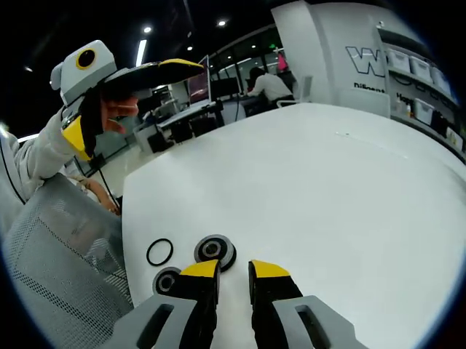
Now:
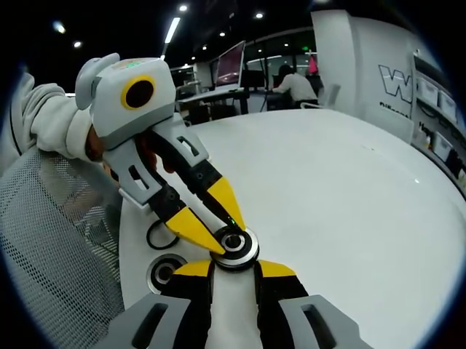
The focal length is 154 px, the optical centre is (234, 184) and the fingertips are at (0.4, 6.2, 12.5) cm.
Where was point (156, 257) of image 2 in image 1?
[159, 272]
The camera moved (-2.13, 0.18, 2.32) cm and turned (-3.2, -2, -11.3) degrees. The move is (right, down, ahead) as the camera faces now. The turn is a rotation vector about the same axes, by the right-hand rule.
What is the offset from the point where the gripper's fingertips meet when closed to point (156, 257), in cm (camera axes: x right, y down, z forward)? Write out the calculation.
Same point in image 1: (159, 272)
Lens distortion: too large to triangulate
Depth: about 13.1 cm
Right of the camera: about -8.1 cm
Down from the camera: about 7.5 cm
Offset = (right, down, depth) - fingertips = (-8.1, 7.5, 13.1) - (0.4, 6.2, 12.5) = (-8.5, 1.3, 0.6) cm
Between the fingers? no
